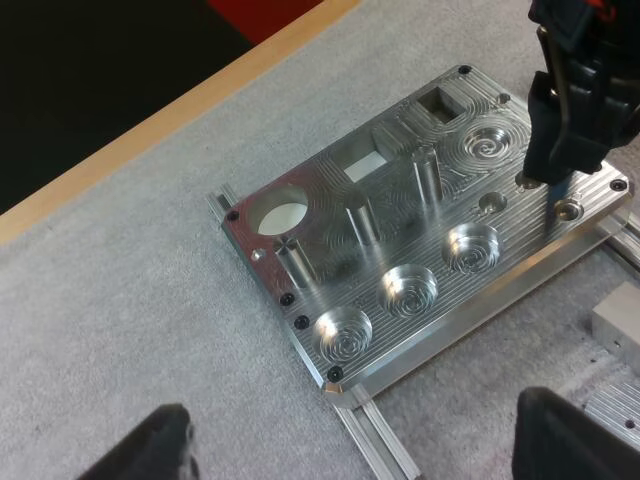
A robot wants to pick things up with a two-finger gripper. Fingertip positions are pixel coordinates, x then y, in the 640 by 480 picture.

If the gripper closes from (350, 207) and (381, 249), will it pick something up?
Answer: Yes

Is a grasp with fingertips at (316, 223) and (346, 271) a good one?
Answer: No

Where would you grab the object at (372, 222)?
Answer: [[340, 237], [392, 218]]

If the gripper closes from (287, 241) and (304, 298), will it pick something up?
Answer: Yes

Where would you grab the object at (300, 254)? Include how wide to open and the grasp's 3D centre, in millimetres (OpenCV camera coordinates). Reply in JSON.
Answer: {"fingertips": [[274, 283], [324, 254]], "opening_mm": 39, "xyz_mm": [-22, 13, 413]}

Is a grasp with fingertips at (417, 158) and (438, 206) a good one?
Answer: Yes

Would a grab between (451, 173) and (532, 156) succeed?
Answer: No

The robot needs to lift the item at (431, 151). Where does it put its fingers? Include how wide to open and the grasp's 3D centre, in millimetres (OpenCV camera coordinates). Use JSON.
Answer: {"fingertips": [[390, 189], [468, 174]], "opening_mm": 54, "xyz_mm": [67, -47, 420]}

